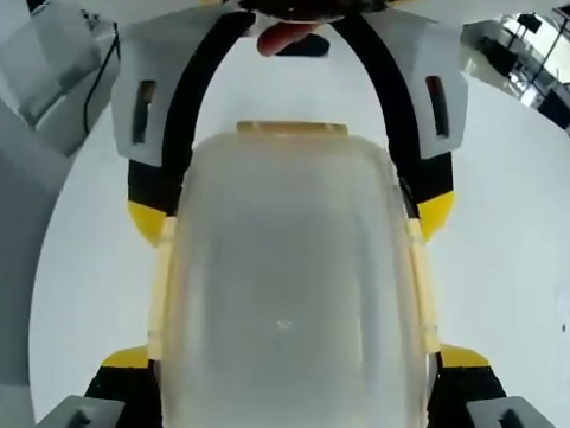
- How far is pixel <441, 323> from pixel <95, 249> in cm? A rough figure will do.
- It's about 29cm.
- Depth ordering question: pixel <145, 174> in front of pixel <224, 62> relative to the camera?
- Yep
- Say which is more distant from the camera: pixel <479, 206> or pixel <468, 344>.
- Pixel <479, 206> is the more distant one.
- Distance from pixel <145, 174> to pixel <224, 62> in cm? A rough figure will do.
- approx 30cm
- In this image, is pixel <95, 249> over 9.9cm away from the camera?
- Yep
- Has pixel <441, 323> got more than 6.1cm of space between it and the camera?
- Yep
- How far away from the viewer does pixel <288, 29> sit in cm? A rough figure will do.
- 9cm from the camera.
